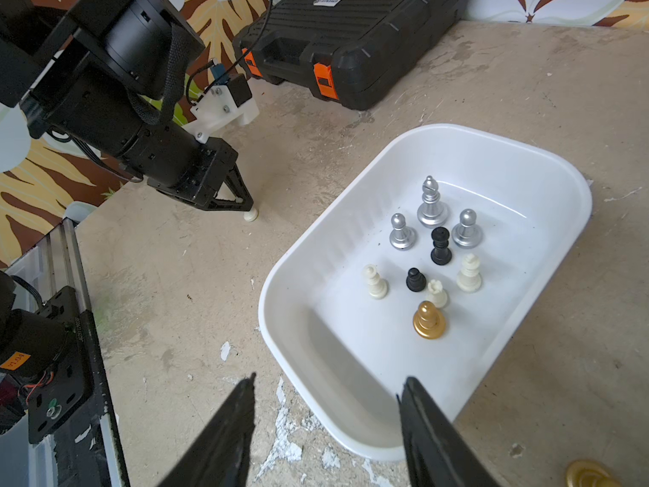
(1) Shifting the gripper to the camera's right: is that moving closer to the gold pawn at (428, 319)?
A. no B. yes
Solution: B.
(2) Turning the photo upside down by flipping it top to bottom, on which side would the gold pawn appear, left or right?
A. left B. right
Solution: B.
